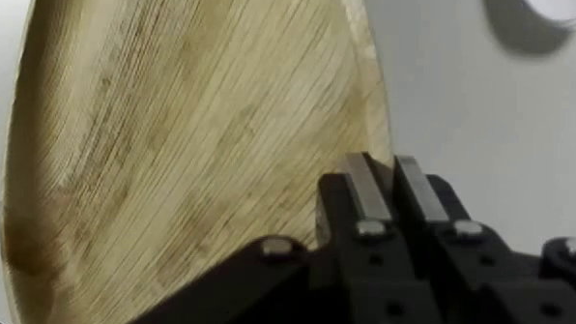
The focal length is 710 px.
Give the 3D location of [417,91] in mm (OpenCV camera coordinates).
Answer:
(65, -36, 356)

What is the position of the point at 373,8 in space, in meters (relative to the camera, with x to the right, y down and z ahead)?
(0.043, -0.078, 0.358)

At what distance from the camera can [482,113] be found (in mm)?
344

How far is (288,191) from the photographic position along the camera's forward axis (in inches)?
8.59

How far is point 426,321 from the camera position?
9.7 cm

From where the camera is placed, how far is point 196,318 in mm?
108

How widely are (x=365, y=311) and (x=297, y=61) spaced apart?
0.398 ft

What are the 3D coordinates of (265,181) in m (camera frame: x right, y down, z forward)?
(-0.007, 0.006, 0.226)

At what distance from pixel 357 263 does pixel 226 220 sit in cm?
12.6

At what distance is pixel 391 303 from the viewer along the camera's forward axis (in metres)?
0.102

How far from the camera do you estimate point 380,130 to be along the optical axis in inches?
6.99

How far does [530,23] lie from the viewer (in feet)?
1.066

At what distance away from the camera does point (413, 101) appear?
359 mm

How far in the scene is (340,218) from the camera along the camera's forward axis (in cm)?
14.3
